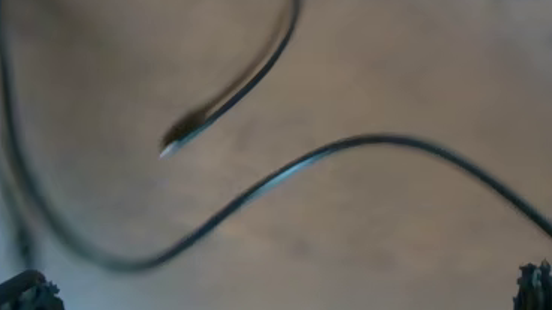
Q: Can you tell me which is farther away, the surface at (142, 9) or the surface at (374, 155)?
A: surface at (374, 155)
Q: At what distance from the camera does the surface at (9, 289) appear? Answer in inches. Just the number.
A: 3.4
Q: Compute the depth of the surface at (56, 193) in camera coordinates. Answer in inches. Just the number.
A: 10.3
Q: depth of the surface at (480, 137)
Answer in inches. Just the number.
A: 17.0
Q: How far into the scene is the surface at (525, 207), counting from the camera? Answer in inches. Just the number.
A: 19.5
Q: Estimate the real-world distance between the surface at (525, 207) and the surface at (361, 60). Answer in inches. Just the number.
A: 10.9
